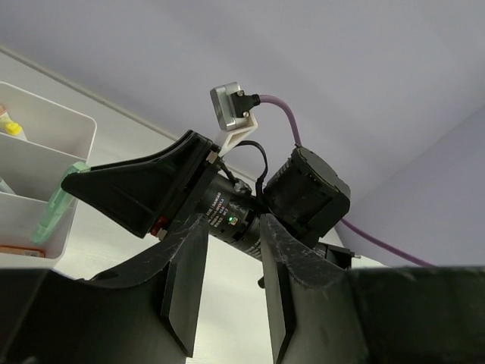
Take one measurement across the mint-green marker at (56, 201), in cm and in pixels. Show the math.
True size ≈ 1.6 cm
Opposite edges: (50, 198), (67, 208)
Size in pixels = √((67 − 50)² + (208 − 198)²) = 20 px
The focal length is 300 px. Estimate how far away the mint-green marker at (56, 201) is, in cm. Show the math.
Distance from the camera = focal length × true size ÷ size in pixels = 300 × 1.6 ÷ 20 = 24.0 cm
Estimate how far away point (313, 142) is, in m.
0.834
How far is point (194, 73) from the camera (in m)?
0.641
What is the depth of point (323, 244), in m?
0.312
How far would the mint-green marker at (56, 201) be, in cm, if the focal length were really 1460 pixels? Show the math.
Distance from the camera = focal length × true size ÷ size in pixels = 1460 × 1.6 ÷ 20 = 116.8 cm
